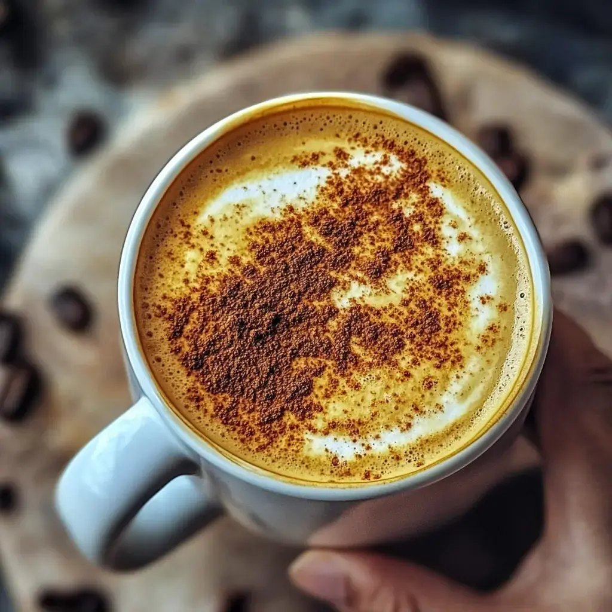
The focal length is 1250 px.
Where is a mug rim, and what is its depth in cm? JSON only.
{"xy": [262, 474], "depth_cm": 23.9}
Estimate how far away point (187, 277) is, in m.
0.26
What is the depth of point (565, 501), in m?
0.31
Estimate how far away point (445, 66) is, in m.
0.34
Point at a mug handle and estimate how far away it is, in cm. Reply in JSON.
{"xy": [133, 492], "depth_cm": 24.2}
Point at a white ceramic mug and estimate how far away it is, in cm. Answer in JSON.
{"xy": [203, 482], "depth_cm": 25.8}
